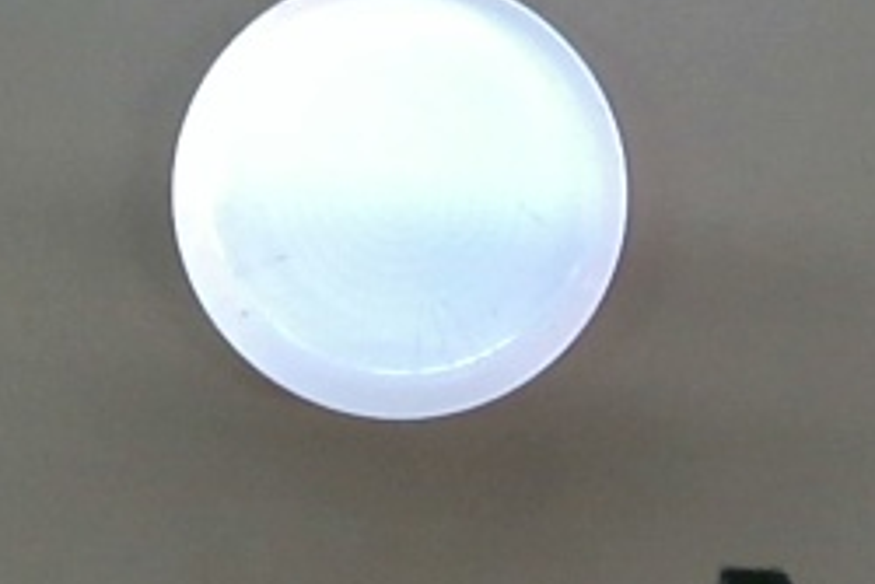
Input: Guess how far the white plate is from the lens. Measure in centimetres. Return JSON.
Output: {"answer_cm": 56.9}
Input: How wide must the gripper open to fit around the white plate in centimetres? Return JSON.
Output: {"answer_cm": 18.6}
